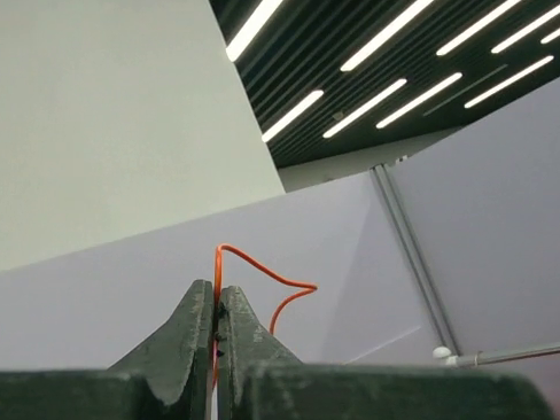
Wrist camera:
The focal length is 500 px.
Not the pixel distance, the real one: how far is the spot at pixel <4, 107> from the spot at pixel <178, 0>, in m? 0.68
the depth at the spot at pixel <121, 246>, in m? 0.82
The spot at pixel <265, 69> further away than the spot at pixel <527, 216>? yes
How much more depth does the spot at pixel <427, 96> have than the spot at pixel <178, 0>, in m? 2.11
